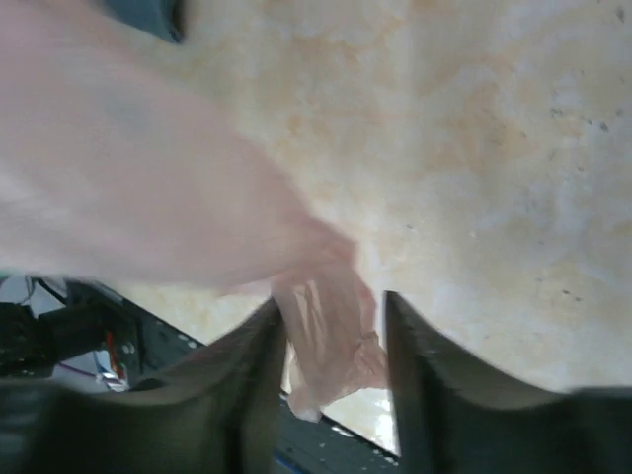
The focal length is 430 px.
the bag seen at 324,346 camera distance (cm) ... 14
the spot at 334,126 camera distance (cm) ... 26
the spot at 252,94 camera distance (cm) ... 30
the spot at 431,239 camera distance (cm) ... 23
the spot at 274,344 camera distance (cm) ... 11
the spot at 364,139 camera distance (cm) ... 25
